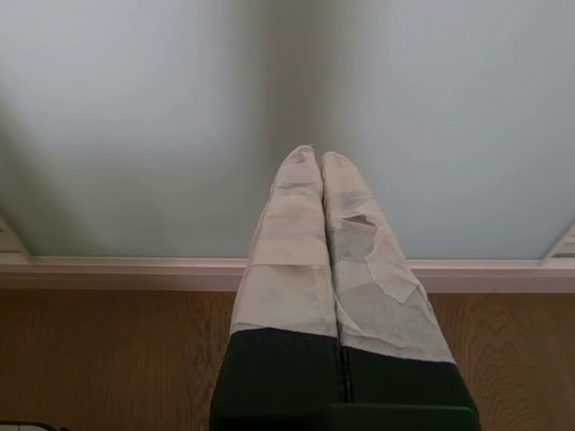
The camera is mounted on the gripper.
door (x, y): 123,67
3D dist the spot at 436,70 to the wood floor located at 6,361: 723 millimeters.
